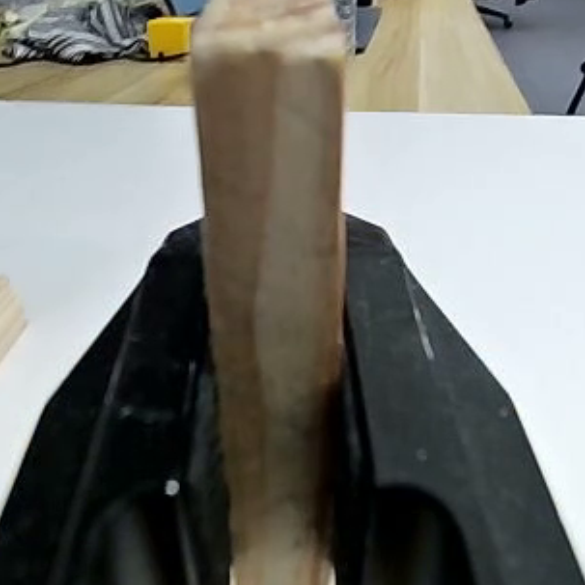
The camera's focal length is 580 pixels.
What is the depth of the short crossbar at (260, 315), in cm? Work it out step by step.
True size ≈ 1.3 cm
Edge pixels: (209, 315), (342, 315)
Size in pixels = 342 - 209 = 133 px
Distance from the camera = focal length * true size / size in pixels = 580 * 1.3 / 133 = 5.7 cm
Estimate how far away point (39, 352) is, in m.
0.194
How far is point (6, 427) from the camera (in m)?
0.166
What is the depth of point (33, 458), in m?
0.055
